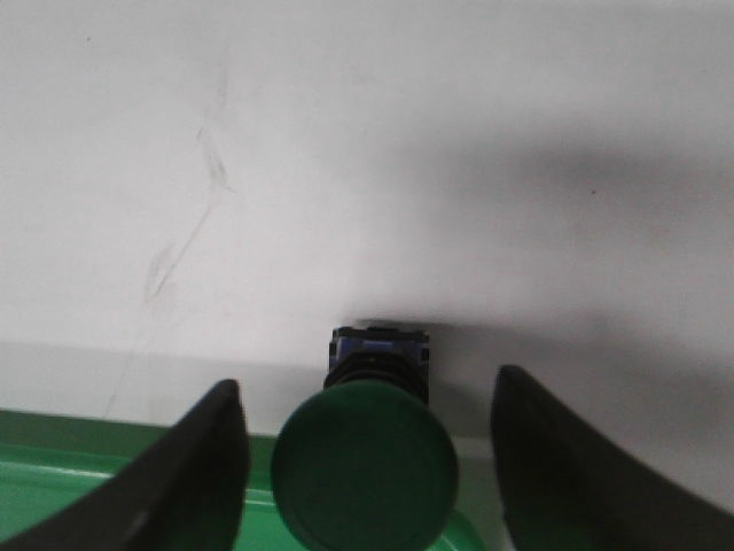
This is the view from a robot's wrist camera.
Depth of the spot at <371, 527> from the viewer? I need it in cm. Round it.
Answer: About 12 cm.
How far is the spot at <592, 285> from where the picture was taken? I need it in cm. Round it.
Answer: I'd estimate 19 cm.
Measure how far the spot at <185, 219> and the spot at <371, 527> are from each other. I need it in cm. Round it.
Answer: That's roughly 12 cm.
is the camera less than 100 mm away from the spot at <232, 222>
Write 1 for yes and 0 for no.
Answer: 0
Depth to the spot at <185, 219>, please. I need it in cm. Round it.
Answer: The spot at <185, 219> sits about 20 cm away.
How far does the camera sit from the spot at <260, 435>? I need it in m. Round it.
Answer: 0.10 m.
